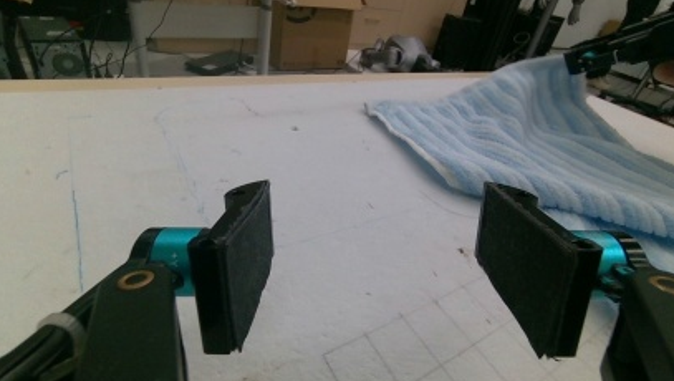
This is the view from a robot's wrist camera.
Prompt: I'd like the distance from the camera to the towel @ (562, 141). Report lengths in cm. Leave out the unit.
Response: 32.8

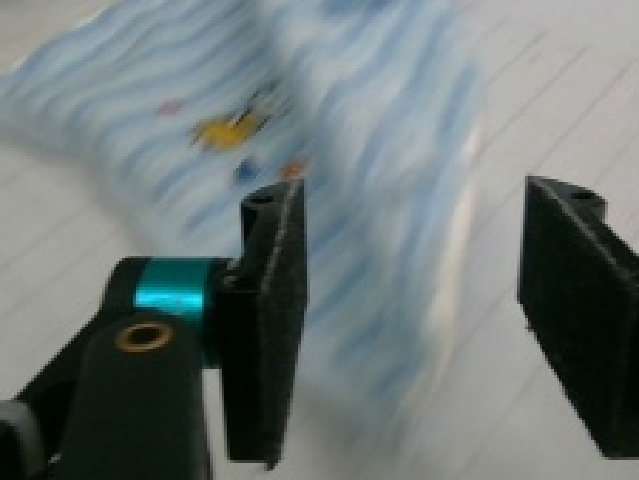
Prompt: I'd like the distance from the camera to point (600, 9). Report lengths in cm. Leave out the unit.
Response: 25.8

